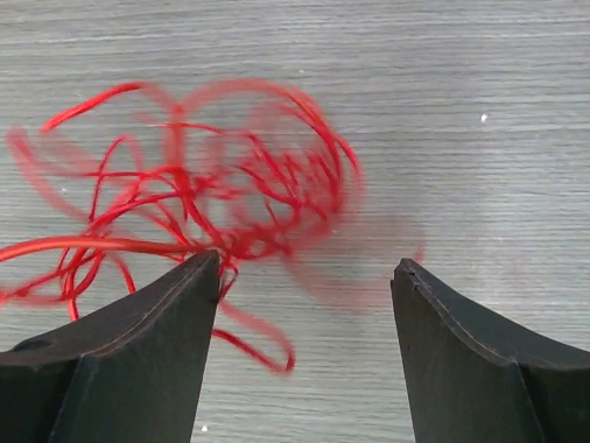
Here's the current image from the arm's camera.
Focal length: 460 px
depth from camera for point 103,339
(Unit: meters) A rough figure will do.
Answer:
0.08 m.
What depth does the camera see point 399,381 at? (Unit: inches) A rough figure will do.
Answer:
9 in.
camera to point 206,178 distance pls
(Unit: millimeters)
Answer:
I'd say 235 mm.
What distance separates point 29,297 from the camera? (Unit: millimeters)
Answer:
Around 250 mm.
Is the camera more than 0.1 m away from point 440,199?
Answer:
yes
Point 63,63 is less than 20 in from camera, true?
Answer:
yes
